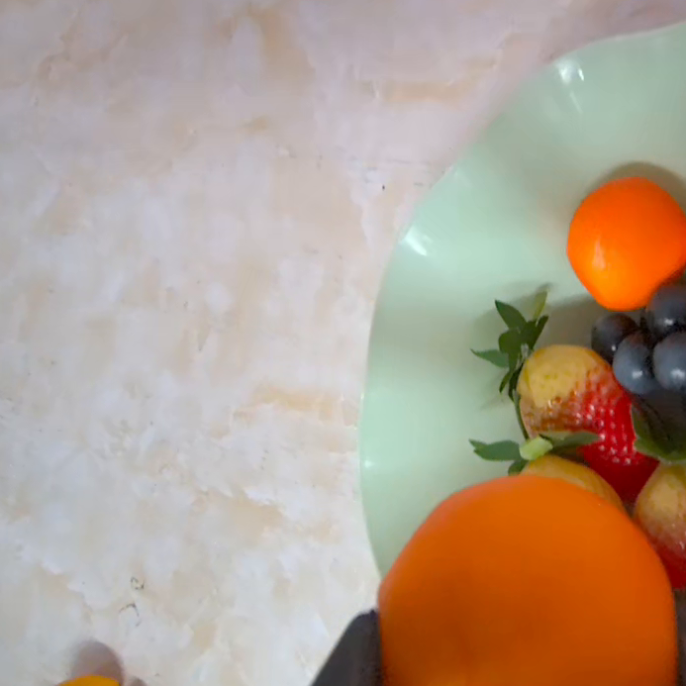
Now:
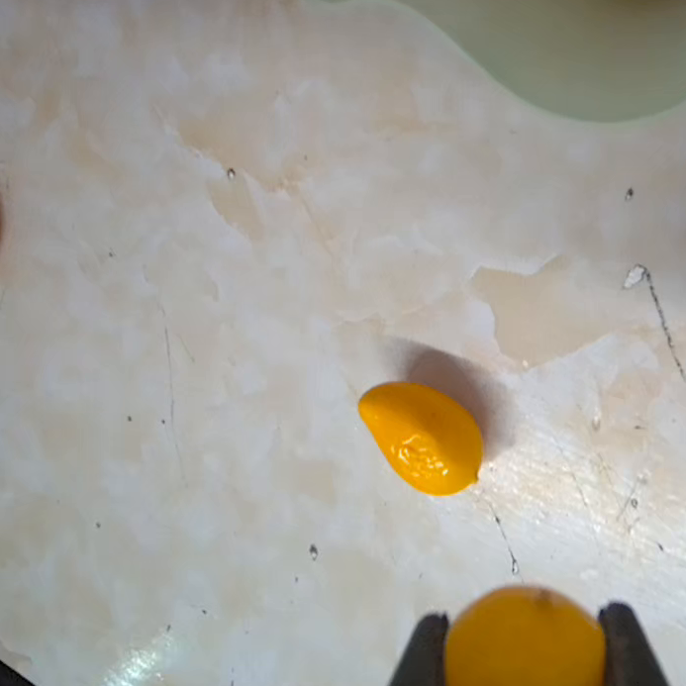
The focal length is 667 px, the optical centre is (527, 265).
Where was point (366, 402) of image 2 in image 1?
out of view
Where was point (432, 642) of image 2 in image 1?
on the gripper
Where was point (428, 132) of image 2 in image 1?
out of view
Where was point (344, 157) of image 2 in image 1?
out of view
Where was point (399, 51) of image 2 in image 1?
hidden
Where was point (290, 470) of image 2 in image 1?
out of view
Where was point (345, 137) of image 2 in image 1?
out of view
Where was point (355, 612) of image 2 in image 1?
out of view
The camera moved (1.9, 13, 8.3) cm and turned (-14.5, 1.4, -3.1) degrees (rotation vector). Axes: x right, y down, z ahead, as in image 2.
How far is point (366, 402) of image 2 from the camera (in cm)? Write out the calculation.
Match in image 1: out of view, so can't triangulate
Estimated depth ~ 19.4 cm
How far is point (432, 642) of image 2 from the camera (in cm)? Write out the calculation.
Match in image 1: it moves with the camera, so can't triangulate
Estimated depth ~ 8.5 cm
